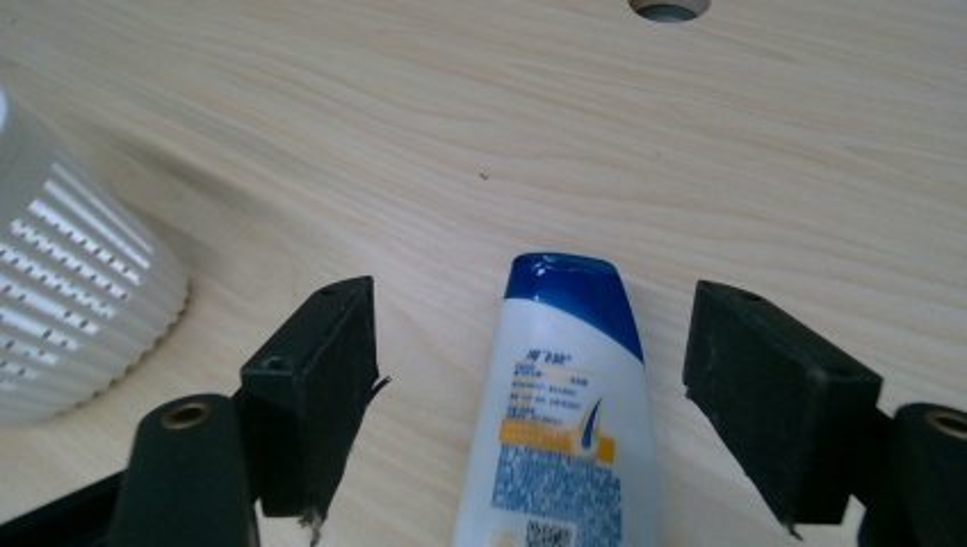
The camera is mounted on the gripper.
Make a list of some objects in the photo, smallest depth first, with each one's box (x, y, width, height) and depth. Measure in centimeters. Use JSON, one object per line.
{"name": "white shampoo bottle", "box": [452, 253, 207, 294], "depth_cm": 14.4}
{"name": "white plastic basket", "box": [0, 89, 187, 335], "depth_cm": 17.8}

